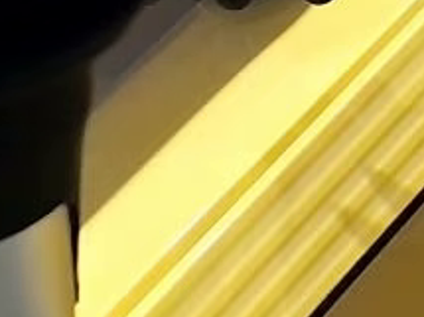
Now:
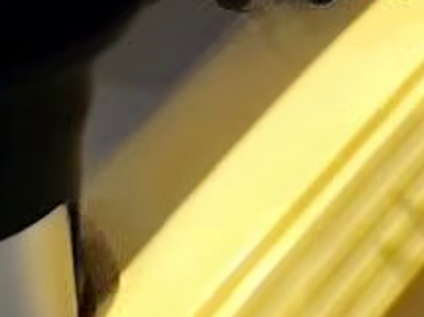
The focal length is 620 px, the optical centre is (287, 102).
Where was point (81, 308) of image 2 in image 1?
out of view
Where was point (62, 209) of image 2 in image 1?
on the gripper
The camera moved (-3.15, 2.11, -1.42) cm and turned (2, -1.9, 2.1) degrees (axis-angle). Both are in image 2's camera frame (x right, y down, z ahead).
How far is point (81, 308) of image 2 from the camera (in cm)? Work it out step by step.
Match in image 1: out of view, so can't triangulate
Depth by eye ~ 30.7 cm
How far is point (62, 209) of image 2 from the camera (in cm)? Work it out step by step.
Match in image 1: it moves with the camera, so can't triangulate
Depth by eye ~ 6.8 cm
